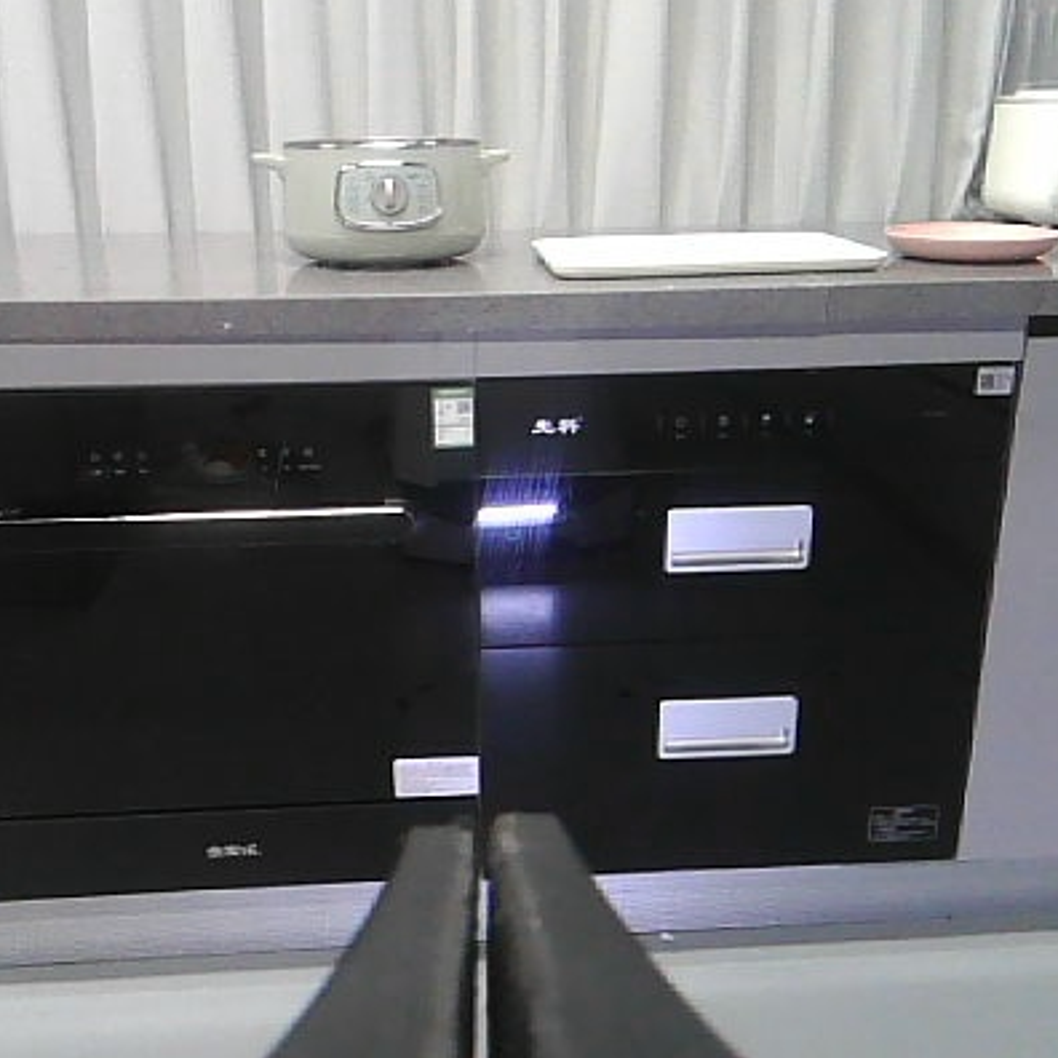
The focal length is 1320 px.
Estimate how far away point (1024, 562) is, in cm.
149.2
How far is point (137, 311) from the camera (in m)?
1.334
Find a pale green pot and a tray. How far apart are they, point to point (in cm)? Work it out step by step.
Pale green pot: pixel (383, 204), depth ≈ 146.4 cm
Tray: pixel (709, 252), depth ≈ 154.9 cm
Gap in the image plane ≈ 37.8 cm
Depth gap = 154.9 - 146.4 = 8.5 cm
Distance = sqrt(gap in the image plane^2 + depth gap^2) = sqrt(37.8^2 + 8.5^2) = 38.7 cm
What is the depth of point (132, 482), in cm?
139.7
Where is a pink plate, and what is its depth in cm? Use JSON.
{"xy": [976, 239], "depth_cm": 147.5}
